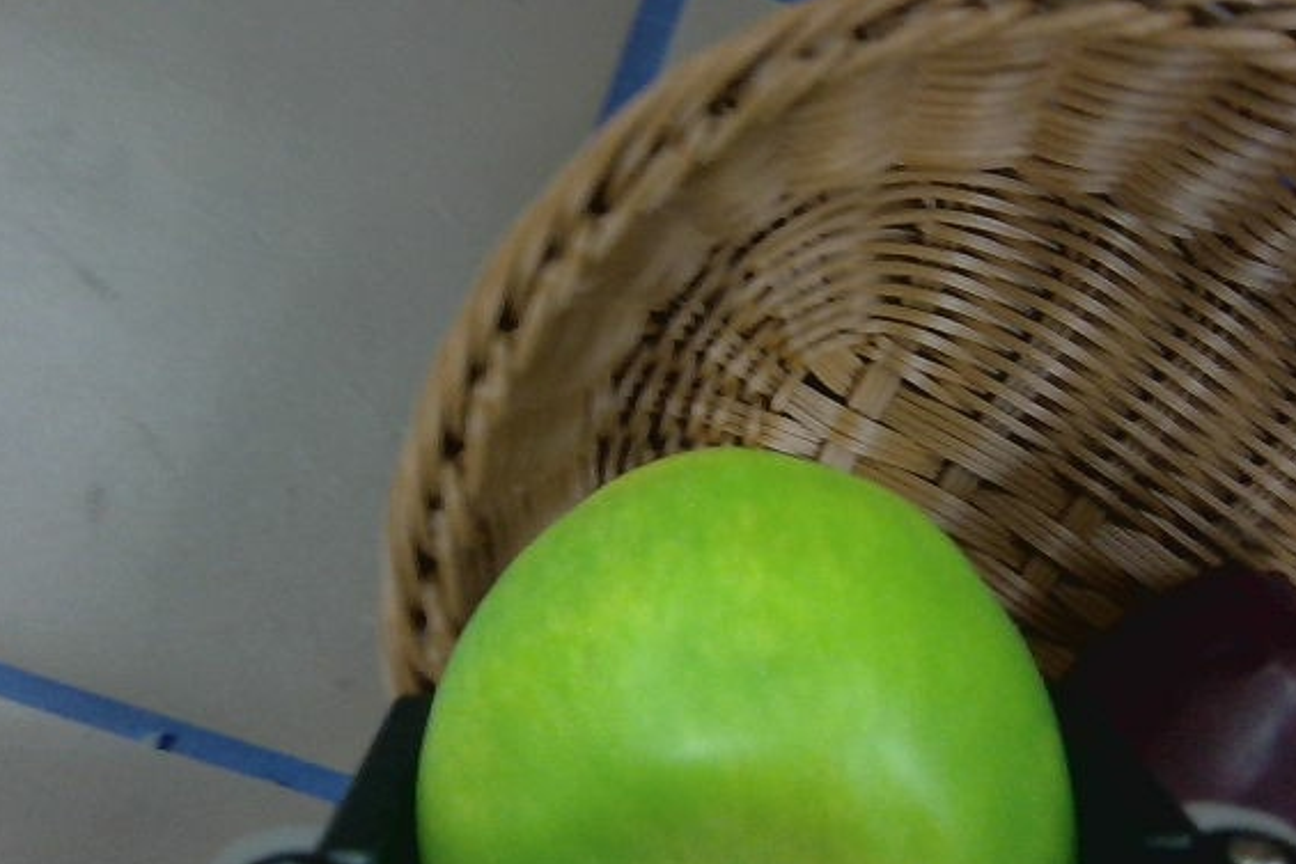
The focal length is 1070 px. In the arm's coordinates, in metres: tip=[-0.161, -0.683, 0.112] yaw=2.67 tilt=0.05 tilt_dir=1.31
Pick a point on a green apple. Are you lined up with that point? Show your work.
Green apple: at (744, 688)
Spot straight below the gripper: (730, 725)
Offset right in the image: about 0.000 m
Offset up in the image: about 0.020 m
Image right, in the arm's axes = (cos(yaw), sin(yaw)) = (cos(2.67), sin(2.67)) = (-0.891, 0.454)
Image up, in the arm's axes = (-sin(yaw), cos(yaw)) = (-0.454, -0.891)
Move = offset right * image right + offset up * image up = 0.000 * (-0.891, 0.454) + 0.020 * (-0.454, -0.891) = (-0.009, -0.018) m
New position = tip + move = (-0.161, -0.683) + (-0.009, -0.018) = (-0.170, -0.701) m
Length of the move = sqrt((-0.009)^2 + (-0.018)^2) = 0.02012 m
Lined up (within 0.02 m)? 0.02012 >= 0.02, so no
